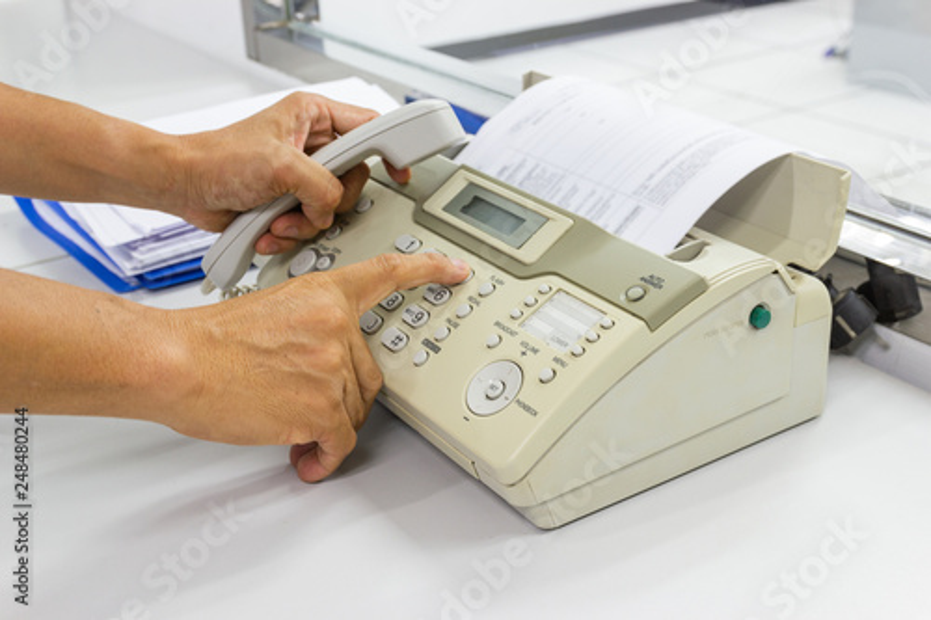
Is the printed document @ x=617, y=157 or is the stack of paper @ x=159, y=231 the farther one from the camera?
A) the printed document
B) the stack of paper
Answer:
B)
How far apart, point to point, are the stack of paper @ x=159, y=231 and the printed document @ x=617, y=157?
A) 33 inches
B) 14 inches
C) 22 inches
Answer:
B)
